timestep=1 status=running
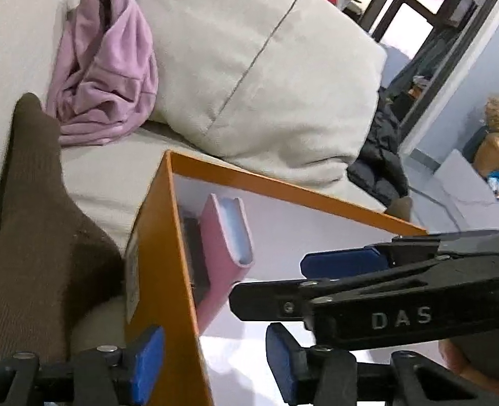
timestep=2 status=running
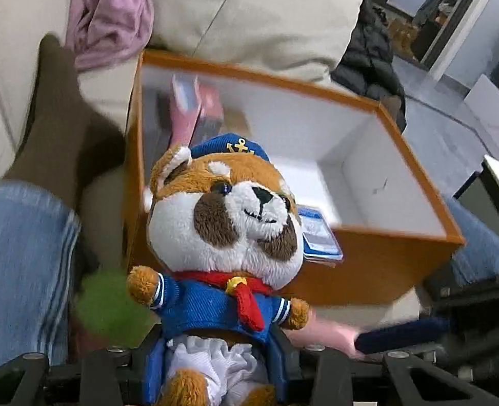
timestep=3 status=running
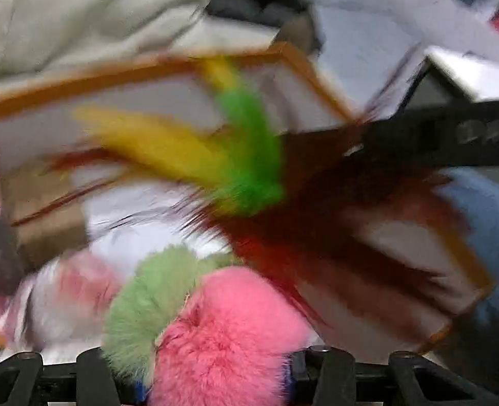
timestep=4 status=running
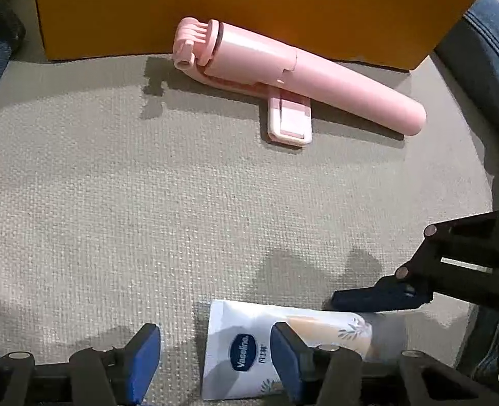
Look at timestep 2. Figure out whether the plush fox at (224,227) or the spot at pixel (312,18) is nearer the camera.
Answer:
the plush fox at (224,227)
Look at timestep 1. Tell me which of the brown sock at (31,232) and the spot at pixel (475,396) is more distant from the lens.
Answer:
the brown sock at (31,232)
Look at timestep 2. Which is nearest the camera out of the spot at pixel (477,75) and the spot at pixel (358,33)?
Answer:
the spot at pixel (358,33)
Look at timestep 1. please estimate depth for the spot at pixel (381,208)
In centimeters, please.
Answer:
62.6 cm
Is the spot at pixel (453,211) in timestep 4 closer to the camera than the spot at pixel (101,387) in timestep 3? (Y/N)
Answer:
N
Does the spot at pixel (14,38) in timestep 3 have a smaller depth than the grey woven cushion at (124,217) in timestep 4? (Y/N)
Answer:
N
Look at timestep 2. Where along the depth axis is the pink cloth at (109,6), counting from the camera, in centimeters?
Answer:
43.3 cm
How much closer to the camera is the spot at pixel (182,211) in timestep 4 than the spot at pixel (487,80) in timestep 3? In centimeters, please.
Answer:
51.2 cm
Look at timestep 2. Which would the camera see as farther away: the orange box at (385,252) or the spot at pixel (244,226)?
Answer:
the orange box at (385,252)
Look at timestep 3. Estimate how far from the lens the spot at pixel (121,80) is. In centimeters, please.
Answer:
19.7 cm
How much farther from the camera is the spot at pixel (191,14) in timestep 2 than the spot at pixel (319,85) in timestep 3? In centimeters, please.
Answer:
27.4 cm
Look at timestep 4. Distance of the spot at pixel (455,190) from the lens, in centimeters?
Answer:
25.3 cm
